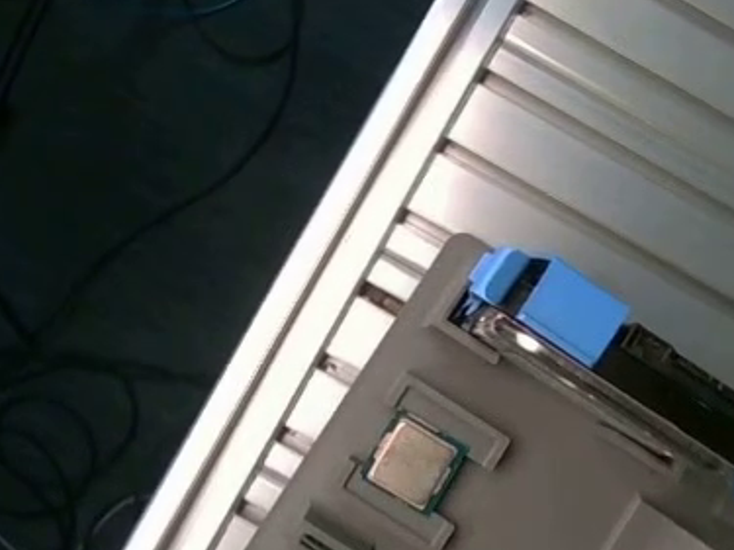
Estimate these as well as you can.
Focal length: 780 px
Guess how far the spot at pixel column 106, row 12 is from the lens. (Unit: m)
Roughly 1.26 meters
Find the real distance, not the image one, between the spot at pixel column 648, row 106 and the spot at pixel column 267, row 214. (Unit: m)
Roughly 0.89 meters
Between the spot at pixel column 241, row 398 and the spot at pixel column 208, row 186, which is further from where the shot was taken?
The spot at pixel column 208, row 186
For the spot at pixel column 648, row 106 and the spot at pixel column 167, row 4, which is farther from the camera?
The spot at pixel column 167, row 4
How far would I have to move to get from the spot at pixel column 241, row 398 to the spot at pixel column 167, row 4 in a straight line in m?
Roughly 1.03 meters
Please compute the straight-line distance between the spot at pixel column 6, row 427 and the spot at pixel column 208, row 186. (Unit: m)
Roughly 0.48 meters
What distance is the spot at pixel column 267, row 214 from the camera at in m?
Roughly 1.22 meters
